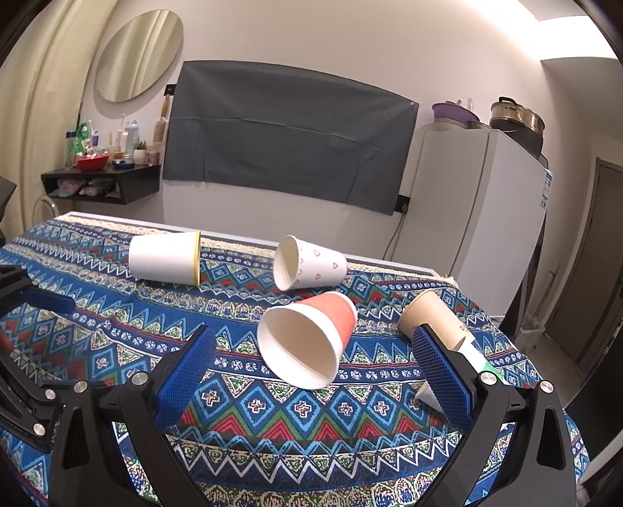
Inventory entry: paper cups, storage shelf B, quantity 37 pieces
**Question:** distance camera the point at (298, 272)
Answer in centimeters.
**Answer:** The point at (298, 272) has a depth from the camera of 29.9 centimeters.

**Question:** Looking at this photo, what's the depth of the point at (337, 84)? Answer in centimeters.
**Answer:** Seen from the camera, the point at (337, 84) lies at a depth of 89.5 centimeters.

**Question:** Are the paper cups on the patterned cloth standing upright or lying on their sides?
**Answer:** Lying on their sides

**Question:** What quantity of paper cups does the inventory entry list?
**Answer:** 37 pieces

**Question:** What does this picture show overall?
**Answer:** A room seen from between dark gripper arms with blue pads, with several paper cups lying on a table covered by a blue patterned cloth, and a white fridge and a wall mirror behind.

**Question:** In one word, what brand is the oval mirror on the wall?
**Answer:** Unknown

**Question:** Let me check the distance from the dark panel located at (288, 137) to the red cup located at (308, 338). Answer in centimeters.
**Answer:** The 3D distance between the dark panel located at (288, 137) and the red cup located at (308, 338) comes to 97.1 centimeters.

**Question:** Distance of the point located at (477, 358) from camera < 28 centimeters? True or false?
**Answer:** True

